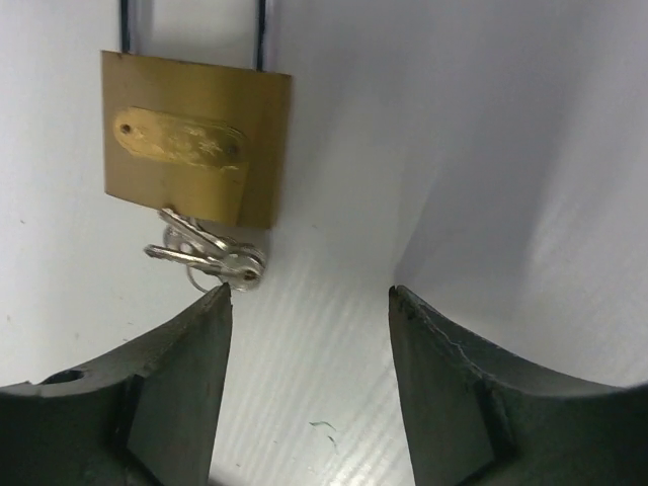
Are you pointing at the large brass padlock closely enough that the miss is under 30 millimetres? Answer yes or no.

no

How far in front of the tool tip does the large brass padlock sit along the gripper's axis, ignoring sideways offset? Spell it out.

thirty-seven millimetres

